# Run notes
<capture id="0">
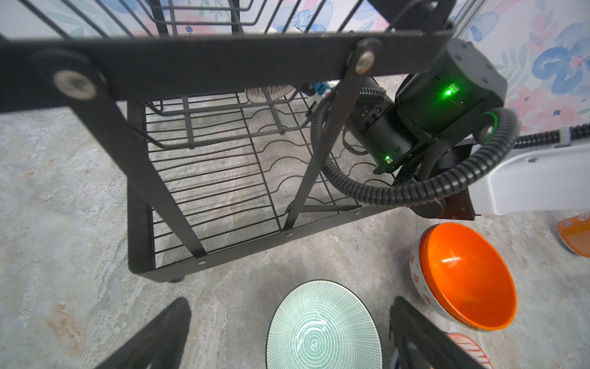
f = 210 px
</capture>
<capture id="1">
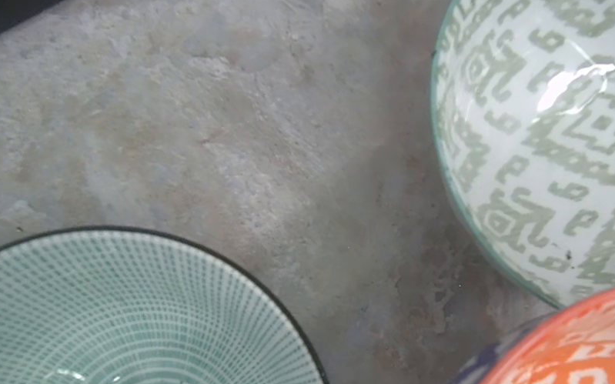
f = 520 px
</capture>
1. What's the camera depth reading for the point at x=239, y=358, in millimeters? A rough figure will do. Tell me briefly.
The point at x=239, y=358 sits about 159 millimetres away.
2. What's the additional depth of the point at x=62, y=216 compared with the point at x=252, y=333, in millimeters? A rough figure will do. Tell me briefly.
The point at x=62, y=216 is 51 millimetres farther back.
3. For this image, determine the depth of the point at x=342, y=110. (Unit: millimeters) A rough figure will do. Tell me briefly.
Around 205 millimetres.
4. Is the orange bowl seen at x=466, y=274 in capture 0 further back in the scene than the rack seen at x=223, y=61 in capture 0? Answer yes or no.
yes
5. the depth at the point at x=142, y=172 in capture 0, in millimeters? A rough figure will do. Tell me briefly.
Approximately 90 millimetres.
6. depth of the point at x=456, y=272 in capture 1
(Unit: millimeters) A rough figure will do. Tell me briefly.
Approximately 189 millimetres.
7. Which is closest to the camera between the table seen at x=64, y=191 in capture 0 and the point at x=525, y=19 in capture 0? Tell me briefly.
That would be the table seen at x=64, y=191 in capture 0.
